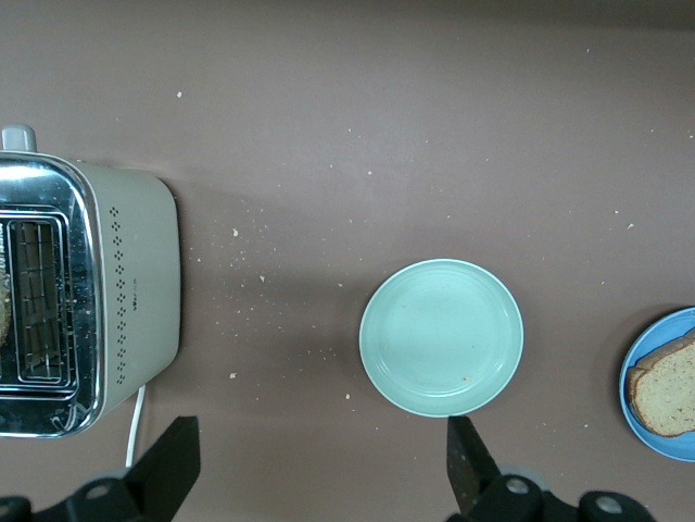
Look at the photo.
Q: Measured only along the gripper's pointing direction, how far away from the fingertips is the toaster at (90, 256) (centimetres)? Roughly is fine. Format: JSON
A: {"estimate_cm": 19}
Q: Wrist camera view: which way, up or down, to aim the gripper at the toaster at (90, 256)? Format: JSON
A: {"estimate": "up"}
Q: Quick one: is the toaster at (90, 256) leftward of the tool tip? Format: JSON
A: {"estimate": true}
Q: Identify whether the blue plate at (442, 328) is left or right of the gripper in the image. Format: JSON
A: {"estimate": "right"}
